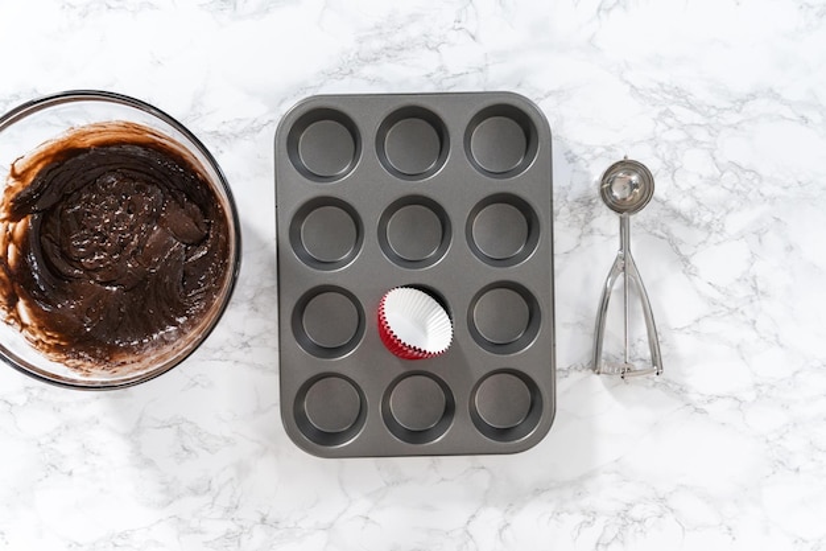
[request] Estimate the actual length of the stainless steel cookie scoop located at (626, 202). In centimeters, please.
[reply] 20.9cm.
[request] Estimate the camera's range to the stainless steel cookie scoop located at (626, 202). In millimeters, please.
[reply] 1098mm.
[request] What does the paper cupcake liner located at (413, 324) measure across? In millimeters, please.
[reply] 76mm.
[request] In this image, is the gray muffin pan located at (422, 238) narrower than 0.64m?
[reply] Yes.
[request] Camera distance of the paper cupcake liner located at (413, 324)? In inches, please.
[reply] 41.3in.
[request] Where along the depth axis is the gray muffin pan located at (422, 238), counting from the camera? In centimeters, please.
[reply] 109.3cm.
